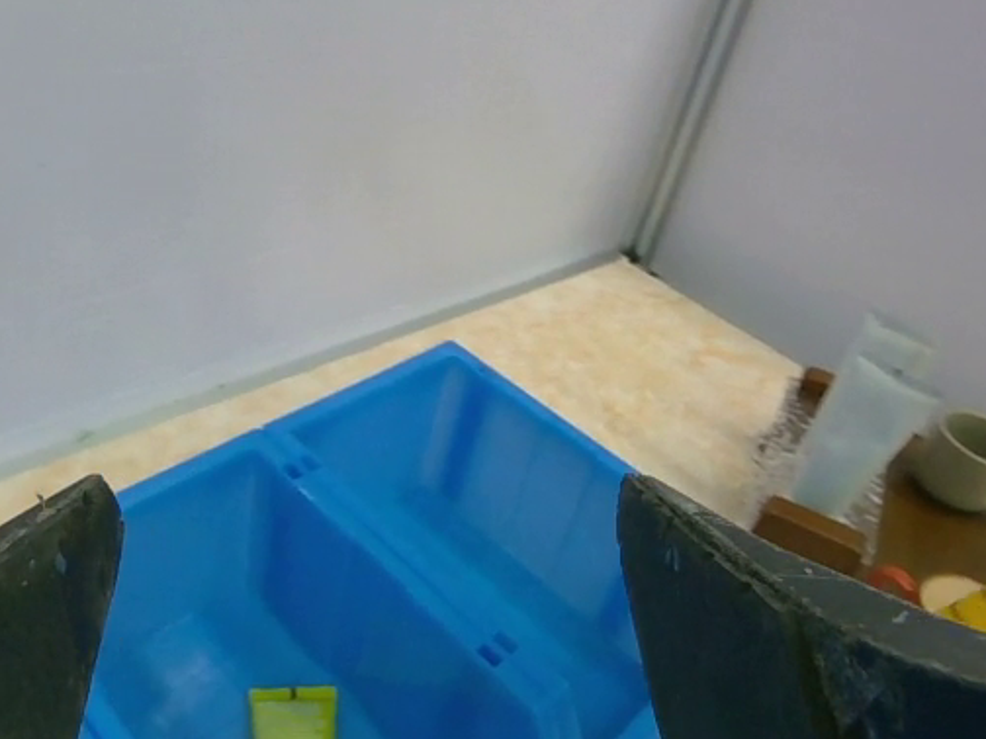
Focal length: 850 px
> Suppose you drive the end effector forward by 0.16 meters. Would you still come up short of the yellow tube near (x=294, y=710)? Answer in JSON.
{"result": false}
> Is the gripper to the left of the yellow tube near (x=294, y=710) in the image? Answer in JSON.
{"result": false}
